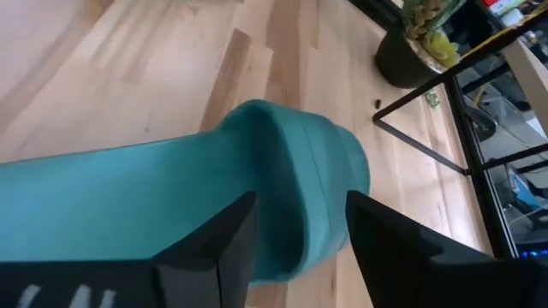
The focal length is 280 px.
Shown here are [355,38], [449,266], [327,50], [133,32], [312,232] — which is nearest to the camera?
[449,266]

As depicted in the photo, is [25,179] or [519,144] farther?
[519,144]

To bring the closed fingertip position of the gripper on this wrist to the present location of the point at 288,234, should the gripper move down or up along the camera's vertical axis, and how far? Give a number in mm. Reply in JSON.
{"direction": "down", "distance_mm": 26}

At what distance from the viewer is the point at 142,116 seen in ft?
0.586

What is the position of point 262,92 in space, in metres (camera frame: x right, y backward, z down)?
(-0.016, -0.249, -0.055)

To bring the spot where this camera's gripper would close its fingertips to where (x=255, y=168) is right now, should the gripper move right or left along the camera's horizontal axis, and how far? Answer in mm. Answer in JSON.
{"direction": "left", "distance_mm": 26}

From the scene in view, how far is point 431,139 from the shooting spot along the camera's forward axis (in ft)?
1.303

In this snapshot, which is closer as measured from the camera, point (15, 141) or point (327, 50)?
point (15, 141)

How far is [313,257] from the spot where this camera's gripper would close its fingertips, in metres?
0.046

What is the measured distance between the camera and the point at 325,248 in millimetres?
147

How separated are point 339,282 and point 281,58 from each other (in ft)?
0.704

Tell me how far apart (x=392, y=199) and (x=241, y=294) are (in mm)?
247

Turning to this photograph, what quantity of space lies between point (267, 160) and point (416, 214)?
21.6 cm

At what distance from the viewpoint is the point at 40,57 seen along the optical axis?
159 millimetres

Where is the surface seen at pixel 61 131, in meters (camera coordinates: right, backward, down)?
(-0.120, -0.150, -0.013)

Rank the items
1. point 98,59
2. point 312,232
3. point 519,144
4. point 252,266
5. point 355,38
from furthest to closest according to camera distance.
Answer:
point 519,144 → point 355,38 → point 98,59 → point 312,232 → point 252,266

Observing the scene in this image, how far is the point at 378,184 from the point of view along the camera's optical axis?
28.7cm

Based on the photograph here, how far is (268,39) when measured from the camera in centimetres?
28.6

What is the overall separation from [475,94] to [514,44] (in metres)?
3.630

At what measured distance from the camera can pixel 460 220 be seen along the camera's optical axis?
350mm

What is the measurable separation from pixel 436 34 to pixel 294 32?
19.5cm

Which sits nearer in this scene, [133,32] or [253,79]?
[133,32]

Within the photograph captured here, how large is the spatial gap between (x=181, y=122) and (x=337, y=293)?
0.168 m

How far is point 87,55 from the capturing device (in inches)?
6.89

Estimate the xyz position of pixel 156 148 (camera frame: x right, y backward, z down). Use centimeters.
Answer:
(-6.6, -14.7, -0.3)

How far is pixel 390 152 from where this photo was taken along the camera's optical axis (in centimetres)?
32.4

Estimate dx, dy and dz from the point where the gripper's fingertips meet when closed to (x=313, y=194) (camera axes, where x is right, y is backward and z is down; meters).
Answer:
(0.007, -0.037, 0.003)
